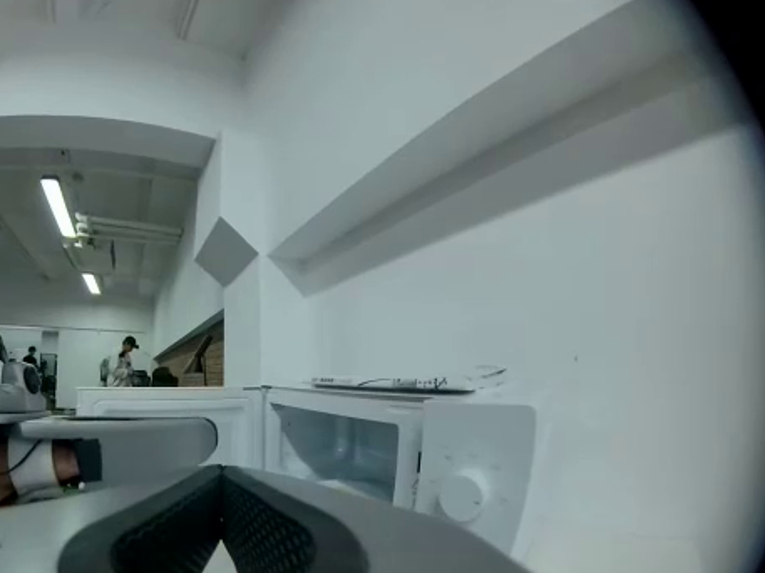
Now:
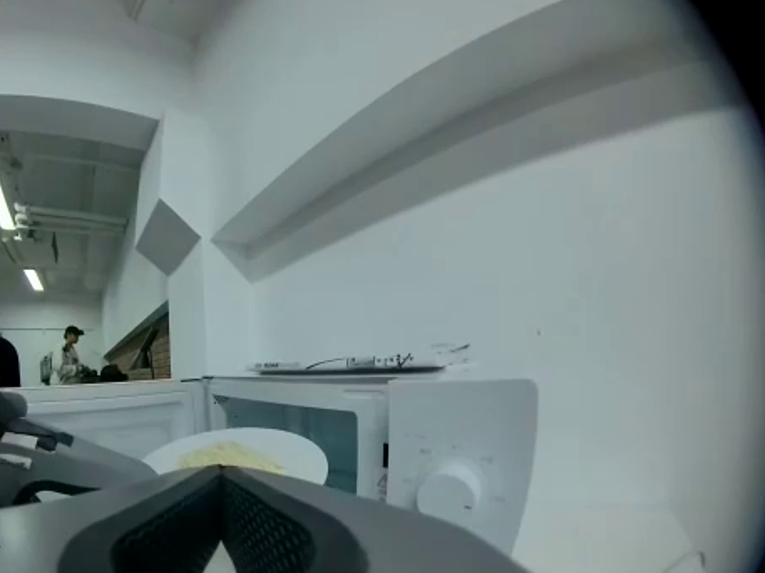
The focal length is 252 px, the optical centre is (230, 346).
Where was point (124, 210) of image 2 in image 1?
[180, 220]
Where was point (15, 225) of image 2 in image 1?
[76, 233]
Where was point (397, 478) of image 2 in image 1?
[425, 480]
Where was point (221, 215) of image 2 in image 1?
[278, 233]
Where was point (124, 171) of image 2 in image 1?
[180, 184]
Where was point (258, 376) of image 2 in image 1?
[312, 388]
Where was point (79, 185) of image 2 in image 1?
[136, 196]
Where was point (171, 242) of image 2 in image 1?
[230, 257]
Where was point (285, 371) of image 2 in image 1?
[337, 385]
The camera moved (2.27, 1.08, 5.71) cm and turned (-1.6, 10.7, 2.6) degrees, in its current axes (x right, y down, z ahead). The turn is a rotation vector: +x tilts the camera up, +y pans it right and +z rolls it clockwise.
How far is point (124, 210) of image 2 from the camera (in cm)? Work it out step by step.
In image 1: (180, 220)
Lens distortion: too large to triangulate
Estimated depth ≈ 294.1 cm
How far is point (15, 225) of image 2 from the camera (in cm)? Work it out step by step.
In image 1: (76, 233)
Lens distortion: too large to triangulate
Estimated depth ≈ 236.2 cm
